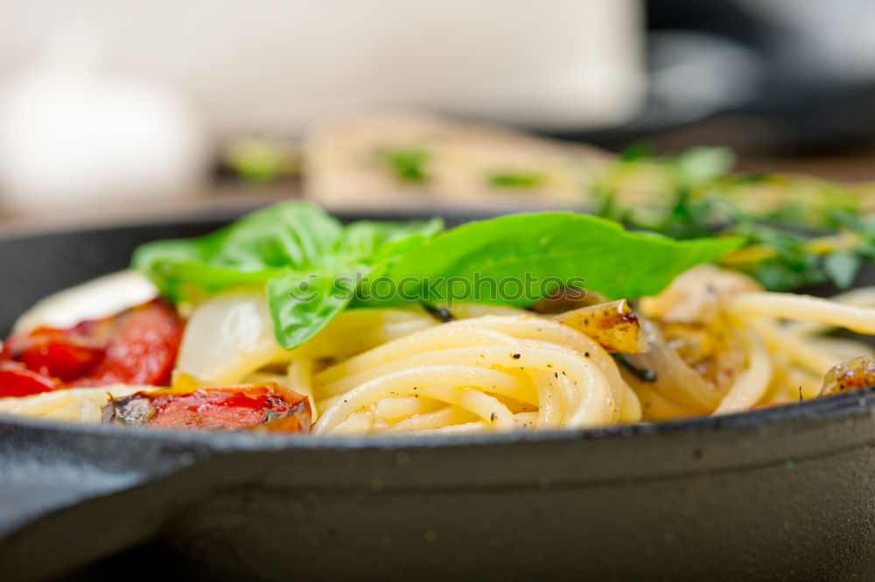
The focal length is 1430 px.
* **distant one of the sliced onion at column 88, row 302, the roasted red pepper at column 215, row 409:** The sliced onion.
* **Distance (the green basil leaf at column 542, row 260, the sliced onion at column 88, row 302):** 4.1 inches.
